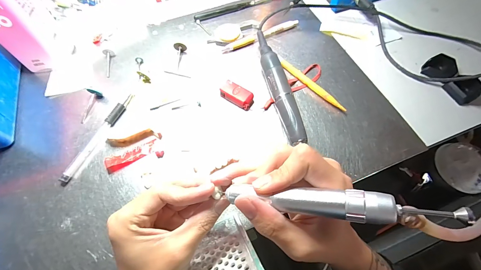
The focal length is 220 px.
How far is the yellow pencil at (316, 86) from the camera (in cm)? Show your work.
Edges: (279, 59), (345, 111)
True span parallel to the image plane ≈ 11.8 cm
Apparent span = √((345 − 279)² + (111 − 59)²) = 84 px
Depth = focal length × true span / apparent span = 220 × 11.8 / 84 = 30.9 cm
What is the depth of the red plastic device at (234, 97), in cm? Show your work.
Edges: (221, 86), (252, 104)
True span parallel to the image plane ≈ 4.9 cm
Apparent span = √((252 − 221)² + (104 − 86)²) = 36 px
Depth = focal length × true span / apparent span = 220 × 4.9 / 36 = 29.9 cm
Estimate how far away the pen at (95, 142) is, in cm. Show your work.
Edges: (132, 93), (60, 184)
True span parallel to the image plane ≈ 14.5 cm
Apparent span = √((132 − 60)² + (184 − 93)²) = 116 px
Depth = focal length × true span / apparent span = 220 × 14.5 / 116 = 27.5 cm
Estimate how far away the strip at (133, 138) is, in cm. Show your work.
Edges: (108, 143), (154, 132)
True span parallel to the image plane ≈ 5.9 cm
Apparent span = √((154 − 108)² + (143 − 132)²) = 47 px
Depth = focal length × true span / apparent span = 220 × 5.9 / 47 = 27.6 cm
